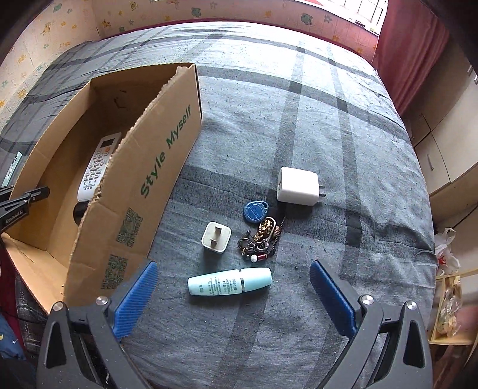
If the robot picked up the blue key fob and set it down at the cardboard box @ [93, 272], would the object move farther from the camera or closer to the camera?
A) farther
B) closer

B)

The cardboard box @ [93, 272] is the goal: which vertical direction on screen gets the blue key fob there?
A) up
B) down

B)

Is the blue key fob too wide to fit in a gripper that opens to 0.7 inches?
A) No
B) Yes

B)

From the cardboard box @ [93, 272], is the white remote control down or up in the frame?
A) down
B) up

B)

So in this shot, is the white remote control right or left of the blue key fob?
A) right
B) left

B)

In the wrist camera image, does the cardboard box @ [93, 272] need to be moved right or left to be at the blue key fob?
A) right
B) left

A)

